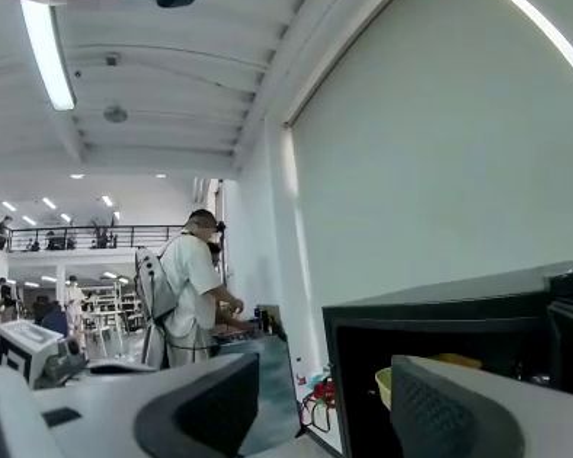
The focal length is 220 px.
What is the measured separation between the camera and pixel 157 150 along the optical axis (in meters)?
2.463

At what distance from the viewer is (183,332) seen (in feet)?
4.036

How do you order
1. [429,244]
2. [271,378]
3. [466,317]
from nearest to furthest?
[466,317] < [429,244] < [271,378]

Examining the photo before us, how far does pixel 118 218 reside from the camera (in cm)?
569.9

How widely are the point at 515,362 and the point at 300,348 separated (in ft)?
4.647

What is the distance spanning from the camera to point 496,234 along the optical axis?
506mm

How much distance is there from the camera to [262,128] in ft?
6.503

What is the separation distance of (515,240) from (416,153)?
1.677ft

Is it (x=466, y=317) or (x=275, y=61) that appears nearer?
(x=466, y=317)

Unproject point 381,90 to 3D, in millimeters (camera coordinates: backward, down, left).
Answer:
(-955, -707, -450)

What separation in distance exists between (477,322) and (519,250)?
0.586m

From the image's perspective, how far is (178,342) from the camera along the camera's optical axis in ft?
4.015

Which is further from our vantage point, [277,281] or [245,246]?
[245,246]

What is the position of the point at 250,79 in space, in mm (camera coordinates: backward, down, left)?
(-1775, -1309, 340)

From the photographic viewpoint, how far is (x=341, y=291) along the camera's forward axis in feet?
4.071

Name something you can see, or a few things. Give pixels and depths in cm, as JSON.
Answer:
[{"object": "open fridge", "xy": [469, 303], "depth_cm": 16.1}]

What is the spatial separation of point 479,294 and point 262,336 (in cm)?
143.2

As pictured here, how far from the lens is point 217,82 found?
69.36 inches
